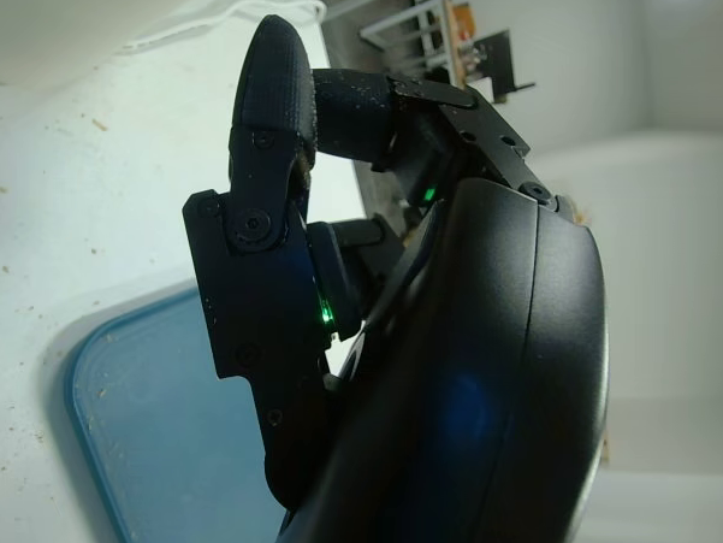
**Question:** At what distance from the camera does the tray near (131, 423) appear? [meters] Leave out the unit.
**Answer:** 0.203

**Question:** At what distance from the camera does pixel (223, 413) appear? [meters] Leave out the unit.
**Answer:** 0.262

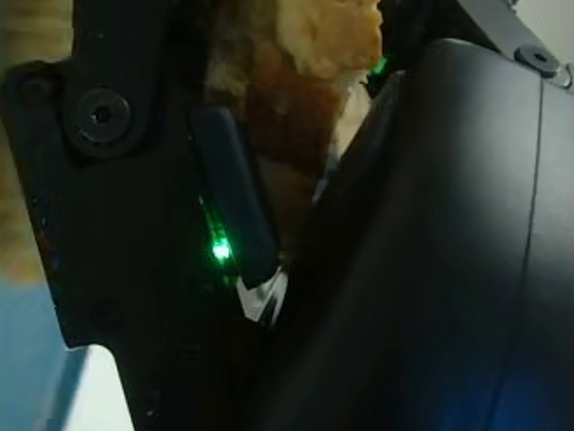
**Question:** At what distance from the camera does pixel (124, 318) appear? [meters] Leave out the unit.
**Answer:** 0.076

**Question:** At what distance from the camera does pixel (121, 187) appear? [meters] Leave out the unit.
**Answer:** 0.075

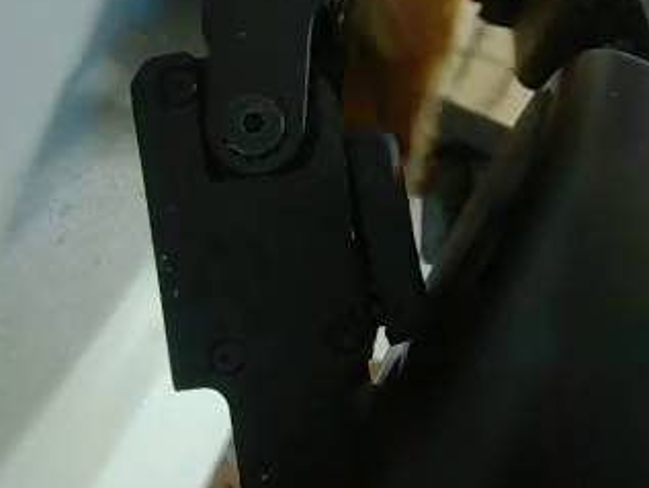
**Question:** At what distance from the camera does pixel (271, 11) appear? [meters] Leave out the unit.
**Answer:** 0.078

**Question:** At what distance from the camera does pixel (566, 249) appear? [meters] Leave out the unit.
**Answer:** 0.061

